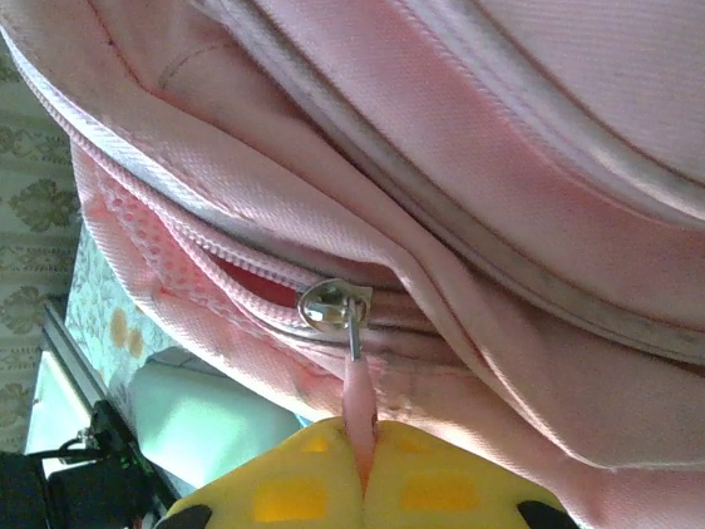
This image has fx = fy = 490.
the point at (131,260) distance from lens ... 11.5 cm
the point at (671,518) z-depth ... 9.7 cm
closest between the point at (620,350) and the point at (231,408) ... The point at (620,350)
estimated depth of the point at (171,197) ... 9.3 cm
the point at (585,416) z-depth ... 9.4 cm
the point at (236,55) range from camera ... 9.9 cm
